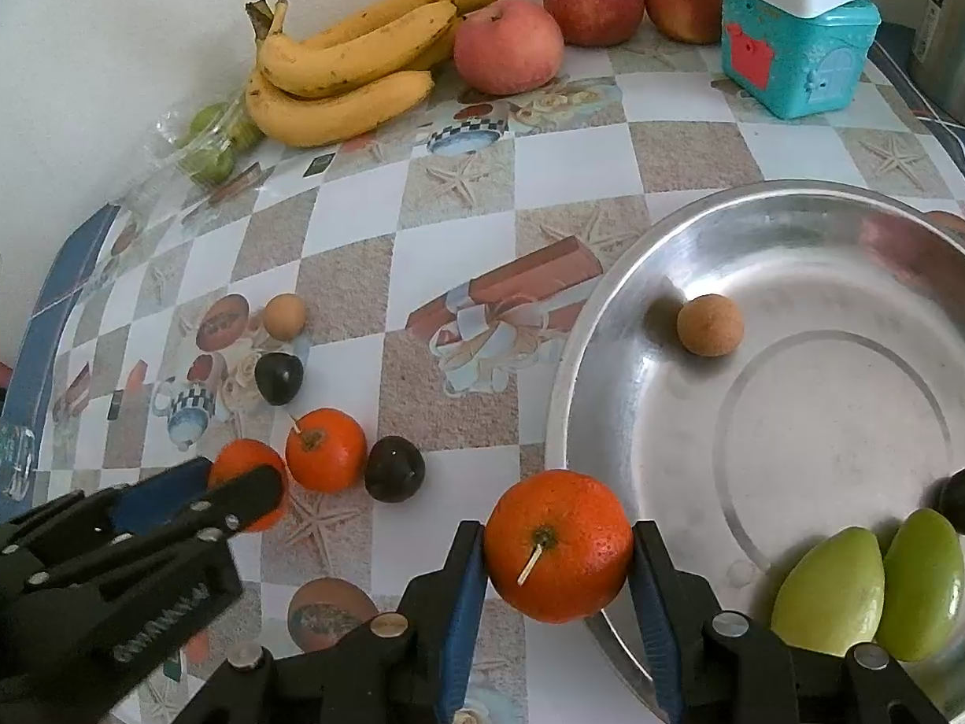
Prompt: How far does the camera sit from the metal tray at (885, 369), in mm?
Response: 178 mm

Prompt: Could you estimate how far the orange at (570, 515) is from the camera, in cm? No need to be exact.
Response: 11 cm

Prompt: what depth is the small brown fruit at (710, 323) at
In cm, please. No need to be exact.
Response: 18 cm

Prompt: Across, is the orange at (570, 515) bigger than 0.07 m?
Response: No

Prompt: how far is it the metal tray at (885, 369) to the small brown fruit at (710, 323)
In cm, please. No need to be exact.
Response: 9 cm

